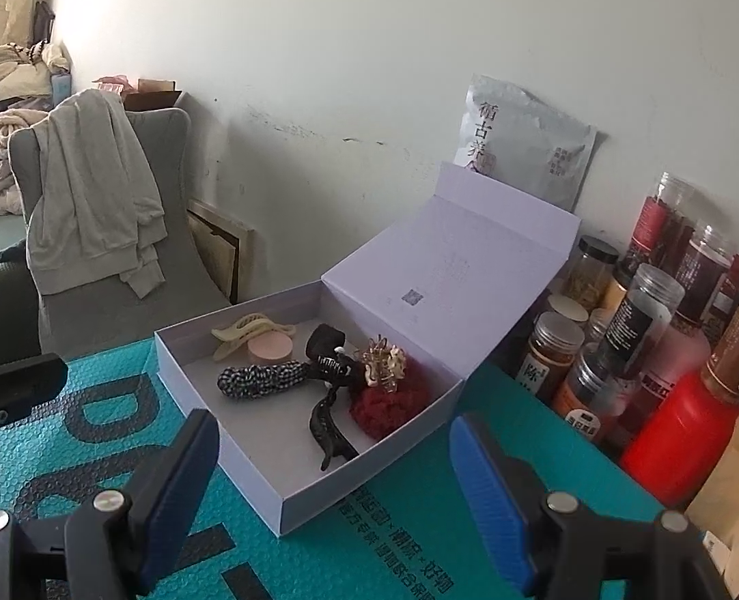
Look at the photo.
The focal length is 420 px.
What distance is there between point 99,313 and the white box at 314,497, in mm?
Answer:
794 millimeters
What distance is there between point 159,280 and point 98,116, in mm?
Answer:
429 millimeters
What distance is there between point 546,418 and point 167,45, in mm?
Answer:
1316 millimeters
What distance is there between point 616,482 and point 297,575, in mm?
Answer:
323 millimeters
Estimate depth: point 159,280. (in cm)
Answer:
93.1 centimeters
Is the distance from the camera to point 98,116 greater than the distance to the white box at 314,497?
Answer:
Yes
